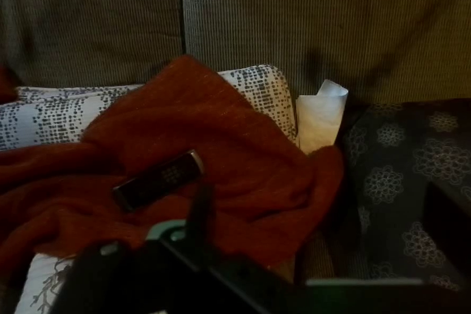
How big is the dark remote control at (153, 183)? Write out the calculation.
Actual size ~ 15.7 cm
Endpoints: (117, 202), (200, 159)
Apparent size = sqrt((200 - 117)**2 + (202 - 159)**2) = 93 px
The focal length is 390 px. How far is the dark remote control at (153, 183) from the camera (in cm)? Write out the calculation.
Depth = focal length * actual size / apparent size = 390 * 15.7 / 93 = 65.8 cm
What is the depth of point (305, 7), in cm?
73.6
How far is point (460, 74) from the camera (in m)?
0.79
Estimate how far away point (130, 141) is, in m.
0.63
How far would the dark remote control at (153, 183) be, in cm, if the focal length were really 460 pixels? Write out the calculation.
Depth = focal length * actual size / apparent size = 460 * 15.7 / 93 = 77.7 cm
